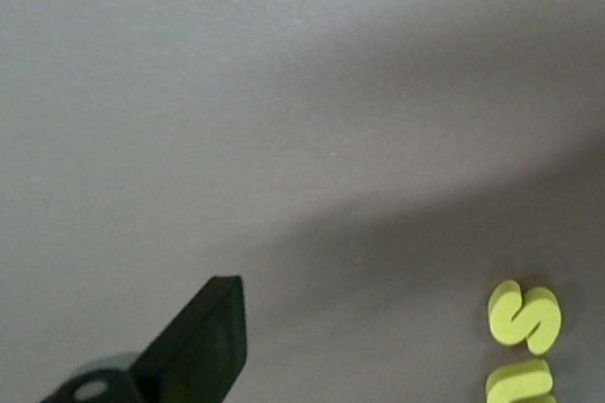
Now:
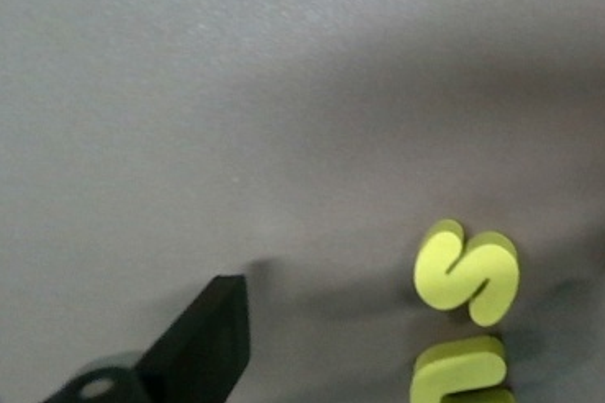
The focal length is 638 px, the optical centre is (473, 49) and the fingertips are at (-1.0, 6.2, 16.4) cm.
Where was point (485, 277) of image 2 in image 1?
[538, 320]
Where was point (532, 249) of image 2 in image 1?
[568, 297]
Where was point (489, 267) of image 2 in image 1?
[540, 314]
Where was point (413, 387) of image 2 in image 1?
[488, 397]
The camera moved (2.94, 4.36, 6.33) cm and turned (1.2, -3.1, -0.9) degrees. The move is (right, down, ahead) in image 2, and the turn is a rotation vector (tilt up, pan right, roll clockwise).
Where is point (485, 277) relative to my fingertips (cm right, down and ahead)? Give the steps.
Match in image 1: (538, 320)
Lens distortion: small
With the camera's turn undone = (538, 320) rotated by (-1.2, 3.1, 0.9) degrees = (569, 339)
Disparity in x = 569 − 485 = 84 px
Pixels from centre = 569 − 473 = 96 px
Depth = (focal length × move right − pixels from centre × move ahead) ÷ disparity = (638 × 2.94 − 96 × 6.33) ÷ 84 = (1875.72 − 607.68) ÷ 84 = 1268.04 ÷ 84 = 15.1 cm
Right of the camera = (x − centre x) × depth ÷ focal length = (485 − 473) × 15.1 ÷ 638 = 0.3 cm
Down from the camera = (y − centre y) × depth ÷ focal length = (277 − 49) × 15.1 ÷ 638 = 5.4 cm
From the fingertips = (right, down, depth) − fingertips = (0.3, 5.4, 15.1) − (-1.0, 6.2, 16.4) = (1.3, -0.8, -1.3) cm
Is that point where the fingertips would close? yes
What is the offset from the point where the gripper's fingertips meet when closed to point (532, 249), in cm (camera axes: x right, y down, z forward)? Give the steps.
Match in image 1: (568, 297)
Lens distortion: small
With the camera's turn undone = (568, 297) rotated by (-1.2, 3.1, 0.9) degrees = (600, 317)
Disparity in x = 600 − 532 = 68 px
Pixels from centre = 600 − 473 = 127 px
Depth = (focal length × move right − pixels from centre × move ahead) ÷ disparity = (638 × 2.94 − 127 × 6.33) ÷ 68 = (1875.72 − 803.91) ÷ 68 = 1071.81 ÷ 68 = 15.8 cm
Right of the camera = (x − centre x) × depth ÷ focal length = (532 − 473) × 15.8 ÷ 638 = 1.5 cm
Down from the camera = (y − centre y) × depth ÷ focal length = (249 − 49) × 15.8 ÷ 638 = 5.0 cm
From the fingertips = (right, down, depth) − fingertips = (1.5, 5.0, 15.8) − (-1.0, 6.2, 16.4) = (2.5, -1.2, -0.6) cm
Is that point where the fingertips would close? maybe
